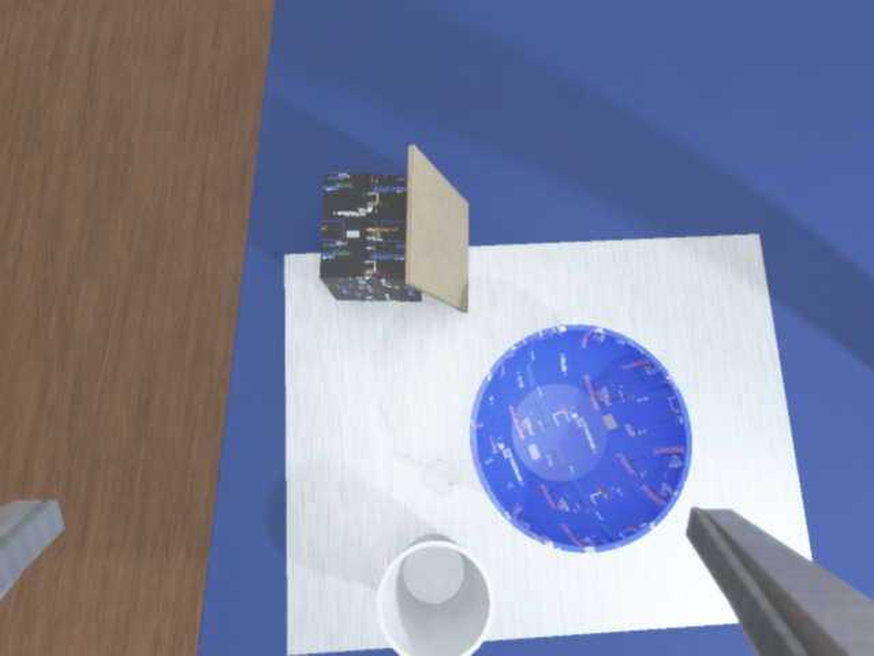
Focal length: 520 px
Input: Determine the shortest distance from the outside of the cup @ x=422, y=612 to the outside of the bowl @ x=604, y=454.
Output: 3.3 cm.
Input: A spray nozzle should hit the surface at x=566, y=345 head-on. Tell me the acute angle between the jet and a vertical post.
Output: 62 degrees.
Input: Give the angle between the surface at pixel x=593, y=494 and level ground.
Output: 43 degrees.
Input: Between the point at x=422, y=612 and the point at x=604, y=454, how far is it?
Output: 19.2 cm.
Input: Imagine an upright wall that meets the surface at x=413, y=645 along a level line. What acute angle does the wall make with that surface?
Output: 10 degrees.
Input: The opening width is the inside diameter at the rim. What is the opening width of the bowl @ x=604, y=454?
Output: 15.5 cm.
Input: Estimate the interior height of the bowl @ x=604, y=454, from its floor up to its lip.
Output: 6.1 cm.
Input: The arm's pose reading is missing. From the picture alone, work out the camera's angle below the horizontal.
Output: 80 degrees.
